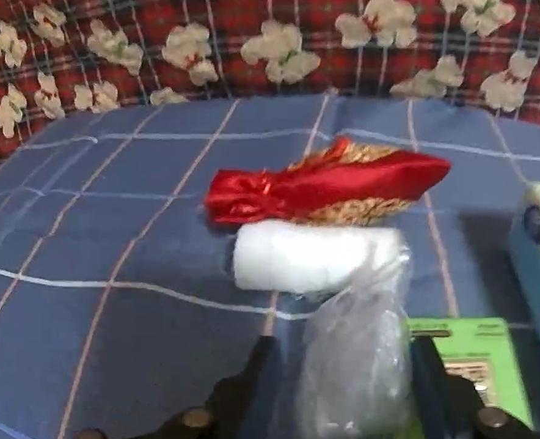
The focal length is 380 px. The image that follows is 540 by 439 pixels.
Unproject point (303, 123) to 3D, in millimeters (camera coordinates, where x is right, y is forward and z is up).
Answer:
(28, 329, 87)

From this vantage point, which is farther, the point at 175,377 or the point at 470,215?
the point at 470,215

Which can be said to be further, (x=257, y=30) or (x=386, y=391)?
(x=257, y=30)

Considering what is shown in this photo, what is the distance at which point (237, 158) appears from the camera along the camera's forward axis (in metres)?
0.294

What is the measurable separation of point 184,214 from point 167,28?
227 mm

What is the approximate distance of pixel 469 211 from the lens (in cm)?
22.2

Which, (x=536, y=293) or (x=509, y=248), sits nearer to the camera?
(x=536, y=293)

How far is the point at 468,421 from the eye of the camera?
0.065 m

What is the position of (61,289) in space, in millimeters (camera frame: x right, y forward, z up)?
(-127, 196, -38)

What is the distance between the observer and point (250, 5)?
316 millimetres

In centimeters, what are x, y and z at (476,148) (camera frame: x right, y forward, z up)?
(17.7, 28.6, 6.5)

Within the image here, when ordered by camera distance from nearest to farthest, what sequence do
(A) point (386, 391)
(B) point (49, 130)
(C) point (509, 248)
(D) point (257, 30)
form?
(A) point (386, 391) → (C) point (509, 248) → (D) point (257, 30) → (B) point (49, 130)

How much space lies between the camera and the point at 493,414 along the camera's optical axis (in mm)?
65

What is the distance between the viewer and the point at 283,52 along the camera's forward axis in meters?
0.349

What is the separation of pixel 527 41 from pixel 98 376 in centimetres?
44.5

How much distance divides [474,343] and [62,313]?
0.204m

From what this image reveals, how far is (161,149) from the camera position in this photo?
12.60 inches

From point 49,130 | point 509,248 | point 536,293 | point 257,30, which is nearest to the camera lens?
point 536,293

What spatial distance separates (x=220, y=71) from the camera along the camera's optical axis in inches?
14.77

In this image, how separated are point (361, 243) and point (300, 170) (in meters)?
0.046

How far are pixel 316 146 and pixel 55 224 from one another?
21.3cm

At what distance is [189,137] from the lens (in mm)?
333
